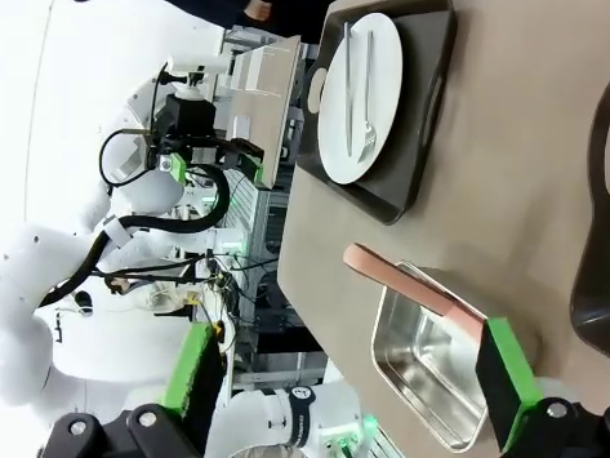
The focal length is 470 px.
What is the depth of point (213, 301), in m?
2.251
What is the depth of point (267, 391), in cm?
83.2
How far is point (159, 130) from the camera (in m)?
0.570
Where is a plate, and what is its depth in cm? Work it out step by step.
Pixel: (344, 168)
Opposite edges: (341, 184), (378, 14)
Size in the image = √((378 − 341)² + (184 − 14)²) = 174 px
Actual size ≈ 25.4 cm
Depth = focal length × actual size / size in the image = 470 × 25.4 / 174 = 68.6 cm
